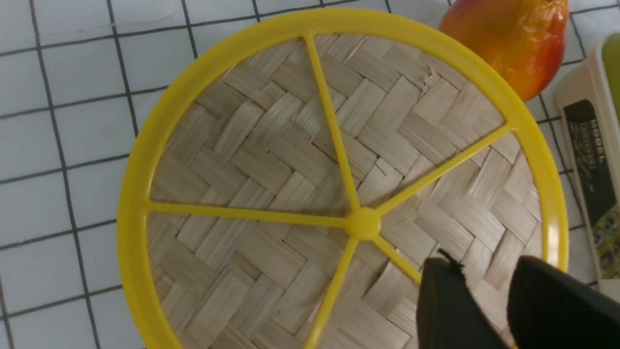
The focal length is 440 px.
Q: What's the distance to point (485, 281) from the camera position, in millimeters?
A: Depth: 195mm.
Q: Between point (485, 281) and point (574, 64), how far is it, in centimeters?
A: Roughly 23cm.
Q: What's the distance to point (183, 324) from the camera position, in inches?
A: I'd say 8in.
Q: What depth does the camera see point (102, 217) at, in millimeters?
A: 282mm, roughly.
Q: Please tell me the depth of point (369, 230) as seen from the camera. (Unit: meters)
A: I'd estimate 0.19m.
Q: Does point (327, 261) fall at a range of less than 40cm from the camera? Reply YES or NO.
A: YES.
